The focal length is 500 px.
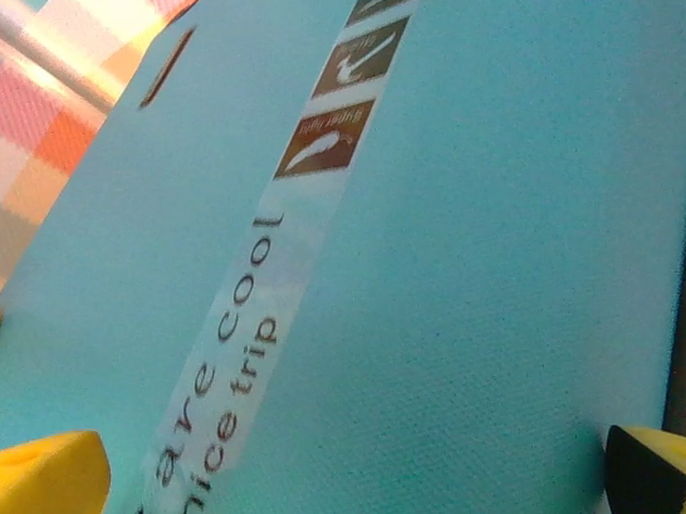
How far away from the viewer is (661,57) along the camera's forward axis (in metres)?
0.124

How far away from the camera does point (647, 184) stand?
114mm

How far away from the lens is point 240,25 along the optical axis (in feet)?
0.748

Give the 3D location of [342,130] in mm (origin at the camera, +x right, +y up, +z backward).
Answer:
(0, 35, -135)

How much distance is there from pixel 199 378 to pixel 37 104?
76.4 centimetres

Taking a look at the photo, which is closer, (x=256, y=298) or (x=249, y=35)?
(x=256, y=298)

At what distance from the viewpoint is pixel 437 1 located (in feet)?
0.452

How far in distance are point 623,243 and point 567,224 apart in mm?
14

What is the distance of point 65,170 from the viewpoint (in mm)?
741

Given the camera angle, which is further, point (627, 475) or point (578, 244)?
point (578, 244)

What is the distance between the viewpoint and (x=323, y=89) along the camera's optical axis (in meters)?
0.152

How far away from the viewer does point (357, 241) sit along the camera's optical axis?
11.3 centimetres

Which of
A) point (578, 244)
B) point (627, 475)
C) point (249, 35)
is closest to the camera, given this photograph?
point (627, 475)

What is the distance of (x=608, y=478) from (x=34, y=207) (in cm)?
79.9

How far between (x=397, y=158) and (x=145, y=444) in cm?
9.5

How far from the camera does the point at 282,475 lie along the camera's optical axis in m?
0.097

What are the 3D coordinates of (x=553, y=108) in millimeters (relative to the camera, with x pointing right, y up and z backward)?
(49, 34, -115)

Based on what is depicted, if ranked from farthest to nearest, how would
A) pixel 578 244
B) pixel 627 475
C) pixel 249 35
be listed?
1. pixel 249 35
2. pixel 578 244
3. pixel 627 475

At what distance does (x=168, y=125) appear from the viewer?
0.732 feet

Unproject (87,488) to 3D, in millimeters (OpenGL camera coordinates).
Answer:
(-46, -42, -88)

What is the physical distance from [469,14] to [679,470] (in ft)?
0.370

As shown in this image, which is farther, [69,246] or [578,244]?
[69,246]

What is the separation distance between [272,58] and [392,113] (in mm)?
81
